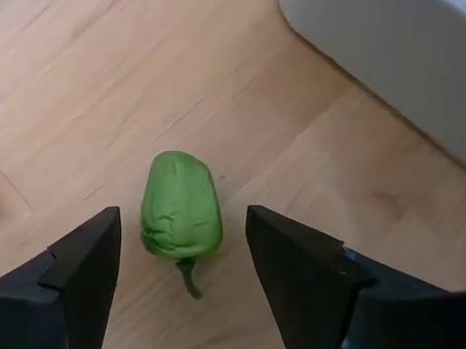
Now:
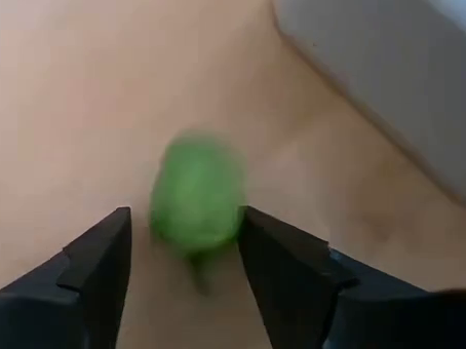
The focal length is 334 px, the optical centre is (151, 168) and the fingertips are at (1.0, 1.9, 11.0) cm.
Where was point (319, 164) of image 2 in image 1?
[333, 148]
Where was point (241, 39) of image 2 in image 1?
[251, 38]
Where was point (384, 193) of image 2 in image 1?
[397, 170]
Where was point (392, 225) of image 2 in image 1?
[408, 200]
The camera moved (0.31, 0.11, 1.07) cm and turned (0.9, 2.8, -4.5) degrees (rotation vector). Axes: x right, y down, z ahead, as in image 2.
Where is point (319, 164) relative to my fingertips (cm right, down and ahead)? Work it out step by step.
Same point in image 1: (333, 148)
Lens distortion: small
Corrected for the turn = (333, 148) rotated by (-0.9, -2.8, 4.5) degrees = (313, 167)
Disparity in x = 313 - 319 = -6 px, too small to triangulate
Depth by eye ≈ 11.7 cm
Right of the camera = (x - centre x) × depth / focal length = (319 - 151) × 11.7 / 334 = 5.9 cm
Down from the camera = (y - centre y) × depth / focal length = (164 - 168) × 11.7 / 334 = -0.1 cm
From the fingertips = (right, down, depth) - fingertips = (5.9, -0.1, 11.7) - (1.0, 1.9, 11.0) = (4.9, -2.0, 0.7) cm
Between the fingers? maybe
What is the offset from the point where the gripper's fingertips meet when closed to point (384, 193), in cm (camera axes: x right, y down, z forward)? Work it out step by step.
Same point in image 1: (397, 170)
Lens distortion: small
Corrected for the turn = (397, 170) rotated by (-0.9, -2.8, 4.5) degrees = (372, 193)
Disparity in x = 372 - 384 = -12 px
Pixels from centre = 372 - 151 = 221 px
Depth = (focal length × move right - pixels from centre × move ahead) / disparity = (334 × 0.31 - 221 × 1.07) / (-12) = (103.54 - 236.47) / (-12) = -132.93 / (-12) = 11.1 cm
Right of the camera = (x - centre x) × depth / focal length = (384 - 151) × 11.1 / 334 = 7.7 cm
Down from the camera = (y - centre y) × depth / focal length = (193 - 168) × 11.1 / 334 = 0.8 cm
From the fingertips = (right, down, depth) - fingertips = (7.7, 0.8, 11.1) - (1.0, 1.9, 11.0) = (6.7, -1.1, 0.1) cm
Between the fingers? no
